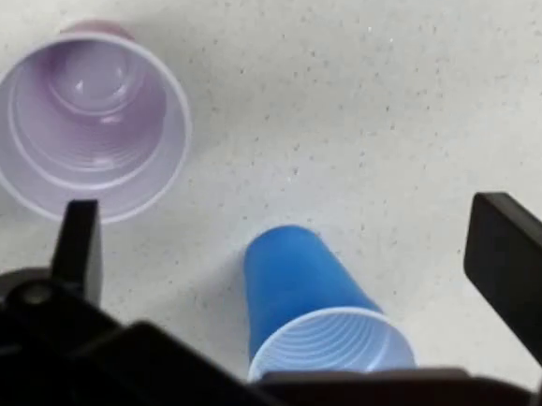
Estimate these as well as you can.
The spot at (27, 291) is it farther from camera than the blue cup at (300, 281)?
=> nope
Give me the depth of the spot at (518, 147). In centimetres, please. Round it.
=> about 48 centimetres
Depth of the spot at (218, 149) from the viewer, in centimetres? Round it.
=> about 44 centimetres
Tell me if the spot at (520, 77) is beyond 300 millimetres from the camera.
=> yep
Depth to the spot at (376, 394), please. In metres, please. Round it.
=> about 0.10 metres
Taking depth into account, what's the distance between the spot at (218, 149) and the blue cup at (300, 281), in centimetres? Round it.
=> about 10 centimetres
